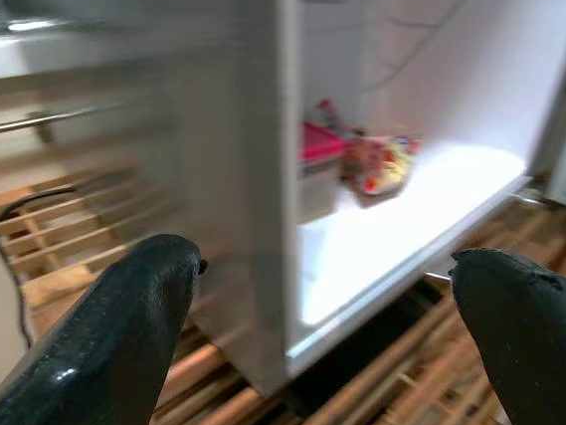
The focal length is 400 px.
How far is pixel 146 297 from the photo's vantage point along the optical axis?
0.232ft

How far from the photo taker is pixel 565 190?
430 millimetres

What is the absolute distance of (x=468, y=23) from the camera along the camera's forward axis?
42.7 centimetres

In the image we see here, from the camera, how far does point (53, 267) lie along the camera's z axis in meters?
0.361

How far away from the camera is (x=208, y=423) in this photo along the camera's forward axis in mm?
237

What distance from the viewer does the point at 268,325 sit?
0.723 ft

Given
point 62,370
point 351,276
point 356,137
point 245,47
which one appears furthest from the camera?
point 356,137

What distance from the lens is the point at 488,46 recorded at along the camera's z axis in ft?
1.381

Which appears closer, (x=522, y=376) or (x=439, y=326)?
(x=522, y=376)

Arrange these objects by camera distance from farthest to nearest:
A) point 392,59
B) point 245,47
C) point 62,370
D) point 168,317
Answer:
point 392,59, point 245,47, point 168,317, point 62,370

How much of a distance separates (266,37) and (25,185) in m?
0.470

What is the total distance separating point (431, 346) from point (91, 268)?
0.293 metres

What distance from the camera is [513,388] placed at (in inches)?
3.04

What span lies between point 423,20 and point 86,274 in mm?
427

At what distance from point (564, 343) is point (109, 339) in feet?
0.232

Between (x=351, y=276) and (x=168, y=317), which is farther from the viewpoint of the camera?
(x=351, y=276)

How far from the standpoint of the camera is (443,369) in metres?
0.295

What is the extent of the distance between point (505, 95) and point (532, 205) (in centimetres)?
12.7

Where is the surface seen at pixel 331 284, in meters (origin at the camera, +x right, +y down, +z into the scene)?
(0.035, 0.051, 0.286)

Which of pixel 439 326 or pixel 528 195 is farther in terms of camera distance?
pixel 528 195

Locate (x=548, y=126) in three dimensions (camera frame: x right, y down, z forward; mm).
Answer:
(282, -91, 415)

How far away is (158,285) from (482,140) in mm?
474

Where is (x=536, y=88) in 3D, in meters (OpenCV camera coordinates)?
(0.261, -0.128, 0.403)
